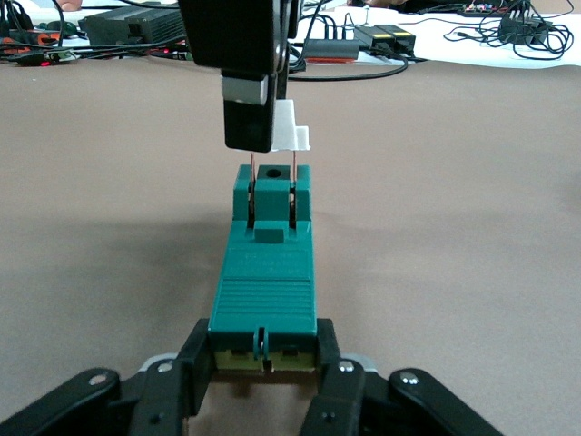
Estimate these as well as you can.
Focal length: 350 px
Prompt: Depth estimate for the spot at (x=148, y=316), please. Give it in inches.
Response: It's roughly 7.0in from the lens.

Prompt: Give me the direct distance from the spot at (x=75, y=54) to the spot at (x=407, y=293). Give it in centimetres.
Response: About 65.9cm.

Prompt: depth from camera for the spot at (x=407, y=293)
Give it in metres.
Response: I'd estimate 0.189m.

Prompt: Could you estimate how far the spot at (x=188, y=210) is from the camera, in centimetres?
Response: 25.1cm.

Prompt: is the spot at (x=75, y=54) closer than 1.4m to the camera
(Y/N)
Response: Y.

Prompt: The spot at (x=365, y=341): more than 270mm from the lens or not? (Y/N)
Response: N.

